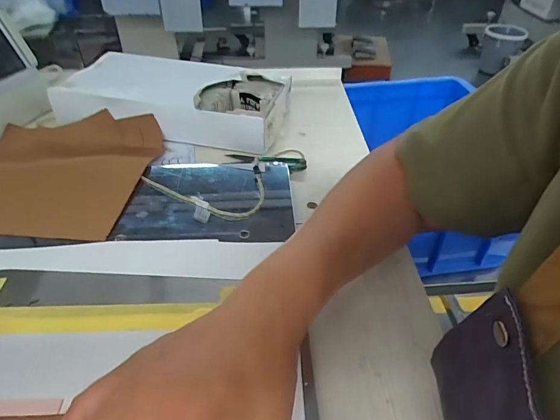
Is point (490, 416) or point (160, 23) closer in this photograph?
point (490, 416)

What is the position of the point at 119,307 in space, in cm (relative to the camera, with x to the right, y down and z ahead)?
(-13.1, 8.0, 33.4)

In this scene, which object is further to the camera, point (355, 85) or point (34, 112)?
point (355, 85)

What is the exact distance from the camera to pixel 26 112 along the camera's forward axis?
1.924 feet

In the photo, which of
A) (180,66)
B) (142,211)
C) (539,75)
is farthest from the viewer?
(180,66)

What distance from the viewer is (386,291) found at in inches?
14.70

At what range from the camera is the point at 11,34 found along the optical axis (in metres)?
0.587

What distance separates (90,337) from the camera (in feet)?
1.035

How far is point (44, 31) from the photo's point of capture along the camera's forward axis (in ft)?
6.862

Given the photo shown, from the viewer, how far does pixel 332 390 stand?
307 mm

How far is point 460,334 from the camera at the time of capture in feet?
0.737

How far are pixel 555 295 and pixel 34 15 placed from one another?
265.1 cm

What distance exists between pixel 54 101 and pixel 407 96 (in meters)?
0.637

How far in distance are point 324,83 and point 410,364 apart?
514 millimetres

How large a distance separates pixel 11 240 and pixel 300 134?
0.364 meters

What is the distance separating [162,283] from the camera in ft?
1.162

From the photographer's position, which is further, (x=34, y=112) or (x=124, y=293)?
(x=34, y=112)

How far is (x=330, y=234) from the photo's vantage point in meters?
0.298

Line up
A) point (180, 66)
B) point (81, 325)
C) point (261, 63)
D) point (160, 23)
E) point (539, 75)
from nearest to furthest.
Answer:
point (539, 75), point (81, 325), point (180, 66), point (160, 23), point (261, 63)

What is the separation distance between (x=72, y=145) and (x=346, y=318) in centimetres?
40.8

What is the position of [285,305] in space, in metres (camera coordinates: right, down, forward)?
(0.003, 0.055, 0.238)

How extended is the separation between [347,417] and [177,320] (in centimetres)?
14.7

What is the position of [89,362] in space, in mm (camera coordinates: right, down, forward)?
(-139, 112, 300)
